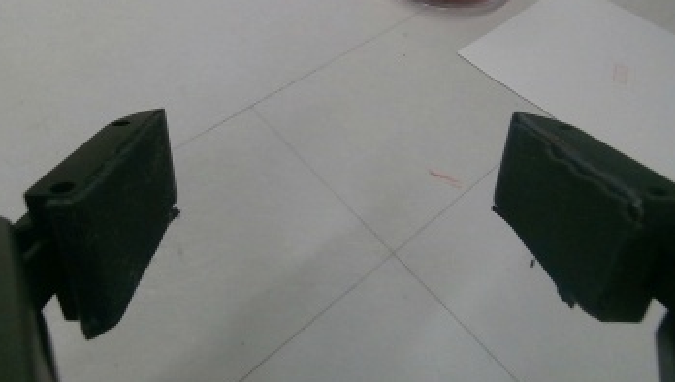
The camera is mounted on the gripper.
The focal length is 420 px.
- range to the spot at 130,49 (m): 0.203
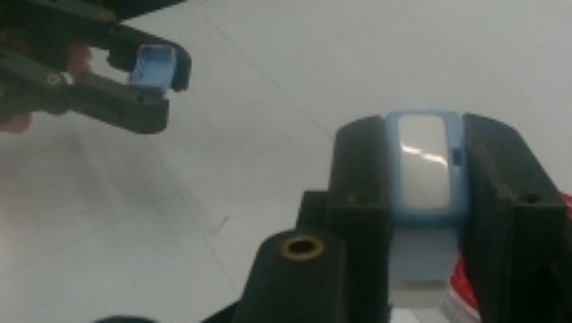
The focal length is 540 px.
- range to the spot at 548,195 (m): 0.070
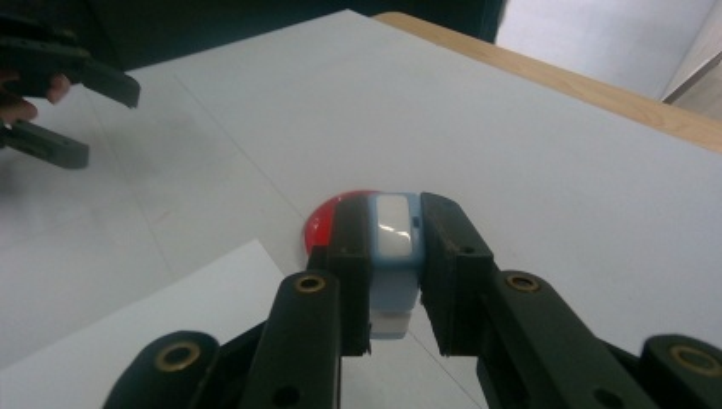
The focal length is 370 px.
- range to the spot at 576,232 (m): 0.245
